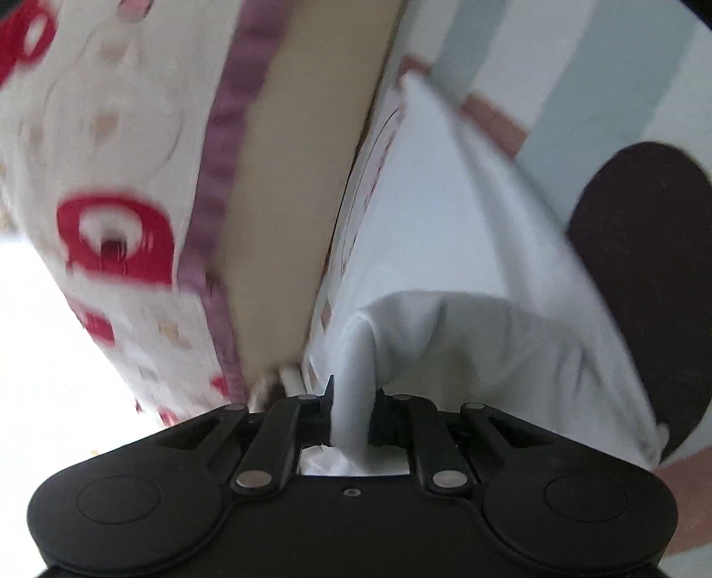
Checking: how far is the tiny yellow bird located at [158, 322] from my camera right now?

Not in view

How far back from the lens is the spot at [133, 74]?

Approximately 22 centimetres

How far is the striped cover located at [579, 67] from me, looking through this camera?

Approximately 10 centimetres

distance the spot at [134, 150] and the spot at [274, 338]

Approximately 49 centimetres

